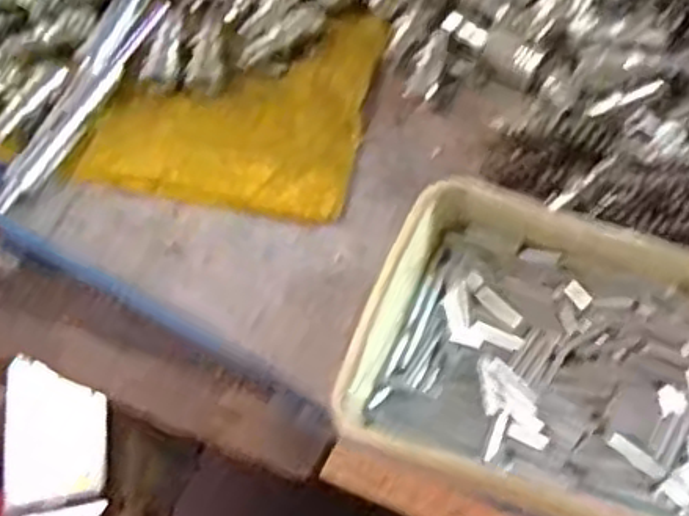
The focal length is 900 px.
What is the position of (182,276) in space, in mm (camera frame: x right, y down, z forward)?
(-80, 9, 460)

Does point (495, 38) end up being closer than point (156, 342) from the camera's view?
No

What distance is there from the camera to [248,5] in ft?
1.773

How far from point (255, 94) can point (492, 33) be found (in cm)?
14.1

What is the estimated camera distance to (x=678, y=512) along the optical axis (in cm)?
37.1

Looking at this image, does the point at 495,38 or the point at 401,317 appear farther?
the point at 495,38

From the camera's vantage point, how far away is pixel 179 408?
0.429 meters

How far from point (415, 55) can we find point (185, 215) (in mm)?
159

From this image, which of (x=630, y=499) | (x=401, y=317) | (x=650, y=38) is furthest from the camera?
(x=650, y=38)

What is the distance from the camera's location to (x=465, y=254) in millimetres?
442

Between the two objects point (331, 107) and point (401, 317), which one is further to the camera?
point (331, 107)

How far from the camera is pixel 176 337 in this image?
0.444 m

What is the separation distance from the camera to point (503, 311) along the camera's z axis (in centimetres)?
42.7

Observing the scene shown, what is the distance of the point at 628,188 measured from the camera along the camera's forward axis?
438 mm

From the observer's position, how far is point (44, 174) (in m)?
0.496

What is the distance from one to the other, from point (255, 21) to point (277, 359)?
21.5cm

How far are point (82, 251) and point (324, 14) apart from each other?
0.197m

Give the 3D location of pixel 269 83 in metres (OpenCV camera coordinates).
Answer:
(-0.042, -0.100, 0.520)

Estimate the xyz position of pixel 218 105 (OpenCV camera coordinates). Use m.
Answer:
(-0.070, -0.086, 0.513)

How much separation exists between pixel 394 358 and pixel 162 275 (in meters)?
0.130

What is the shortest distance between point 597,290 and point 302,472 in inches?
6.50

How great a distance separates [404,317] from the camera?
1.367ft

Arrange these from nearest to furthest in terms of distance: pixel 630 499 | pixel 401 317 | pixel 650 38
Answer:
pixel 630 499 → pixel 401 317 → pixel 650 38
